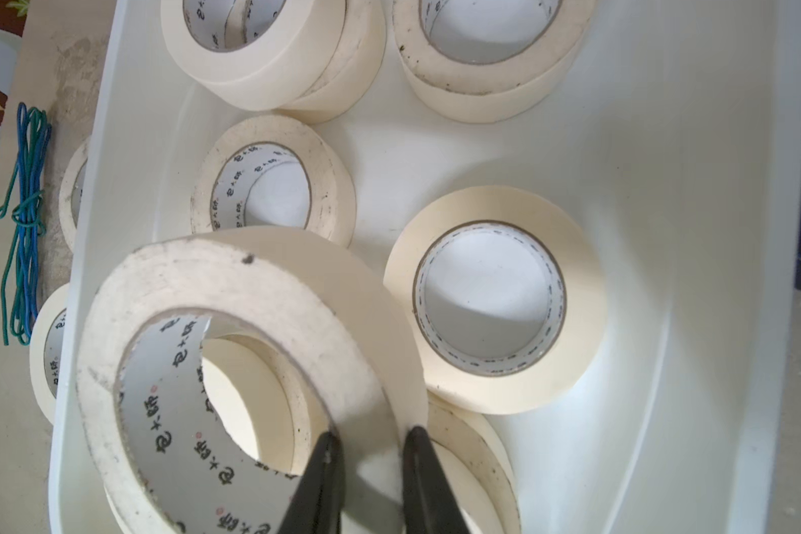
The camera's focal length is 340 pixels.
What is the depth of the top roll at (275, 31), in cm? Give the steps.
True size ≈ 11.6 cm
Endpoints: (162, 31), (341, 31)
Size in the image = 341 - 162 = 179 px
Depth = focal length × true size / size in the image = 340 × 11.6 / 179 = 22.0 cm
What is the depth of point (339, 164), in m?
0.23
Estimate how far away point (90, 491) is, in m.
0.21
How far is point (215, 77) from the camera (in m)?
0.21
